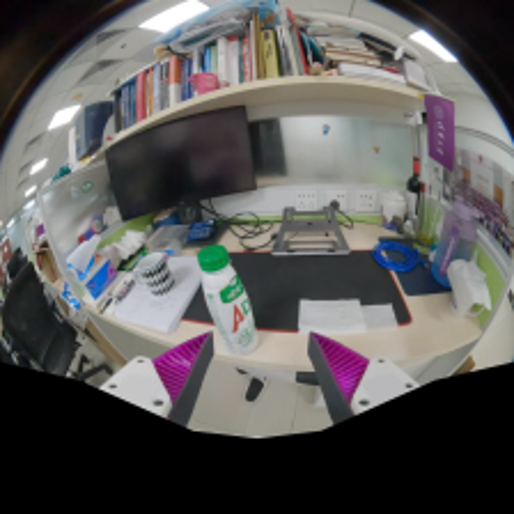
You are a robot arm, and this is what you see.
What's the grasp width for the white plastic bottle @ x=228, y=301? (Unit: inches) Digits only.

1.9

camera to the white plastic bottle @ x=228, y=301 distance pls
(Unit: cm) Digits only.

24.6

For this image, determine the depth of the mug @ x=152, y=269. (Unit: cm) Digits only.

43.0

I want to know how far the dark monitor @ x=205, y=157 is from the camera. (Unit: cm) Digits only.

60.7

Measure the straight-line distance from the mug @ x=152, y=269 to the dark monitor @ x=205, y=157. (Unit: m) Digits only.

0.415

